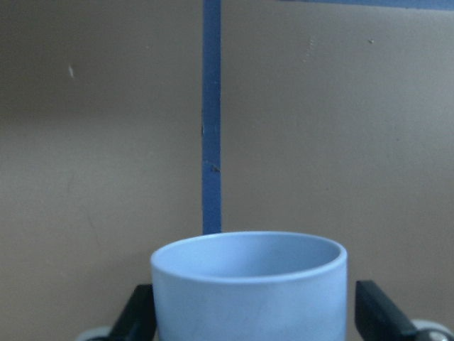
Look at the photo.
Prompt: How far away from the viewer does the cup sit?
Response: 11.4 centimetres.

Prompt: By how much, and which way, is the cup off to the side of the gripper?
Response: 0.5 centimetres left.

